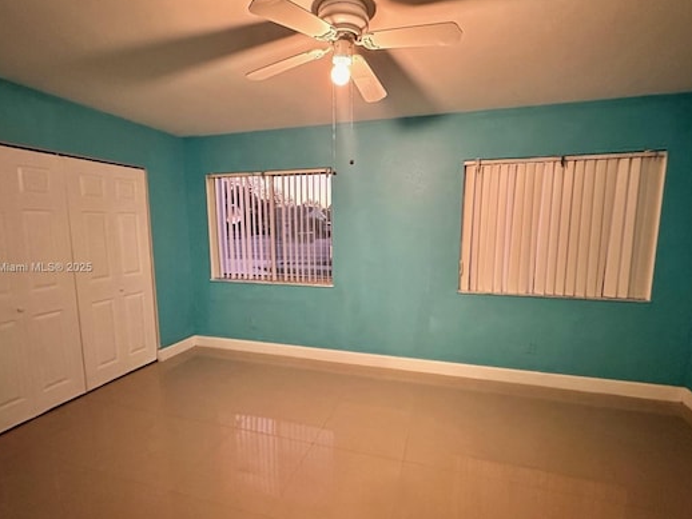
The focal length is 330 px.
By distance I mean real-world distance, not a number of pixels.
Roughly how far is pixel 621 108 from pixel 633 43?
103cm

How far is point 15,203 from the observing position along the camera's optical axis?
2.41m

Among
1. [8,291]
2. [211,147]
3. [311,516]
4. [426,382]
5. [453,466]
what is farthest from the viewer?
[211,147]

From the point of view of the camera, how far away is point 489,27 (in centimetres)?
170

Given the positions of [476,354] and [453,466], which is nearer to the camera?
[453,466]

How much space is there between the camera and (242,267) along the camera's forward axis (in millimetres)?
3930

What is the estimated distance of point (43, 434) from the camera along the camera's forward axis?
2.36m

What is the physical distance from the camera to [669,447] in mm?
2163

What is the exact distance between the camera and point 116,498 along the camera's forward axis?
178 centimetres

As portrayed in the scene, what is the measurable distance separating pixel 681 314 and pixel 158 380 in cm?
466

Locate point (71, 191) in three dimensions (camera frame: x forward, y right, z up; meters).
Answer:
(2.78, -2.28, 0.56)

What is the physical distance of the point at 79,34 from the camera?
1776 mm

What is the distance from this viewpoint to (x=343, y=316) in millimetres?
3560

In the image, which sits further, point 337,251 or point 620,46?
point 337,251

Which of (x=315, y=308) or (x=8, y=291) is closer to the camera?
(x=8, y=291)

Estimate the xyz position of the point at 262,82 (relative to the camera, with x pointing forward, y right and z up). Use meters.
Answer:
(2.36, -0.59, 1.25)

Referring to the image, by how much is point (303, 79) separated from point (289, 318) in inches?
95.9

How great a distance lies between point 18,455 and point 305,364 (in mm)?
2210

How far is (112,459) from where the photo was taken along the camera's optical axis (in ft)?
6.83

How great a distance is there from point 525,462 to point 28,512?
283 centimetres

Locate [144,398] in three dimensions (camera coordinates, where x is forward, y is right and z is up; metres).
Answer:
(2.85, -1.75, -1.22)

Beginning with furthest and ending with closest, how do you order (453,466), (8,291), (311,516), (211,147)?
(211,147), (8,291), (453,466), (311,516)

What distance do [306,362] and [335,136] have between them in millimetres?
2414
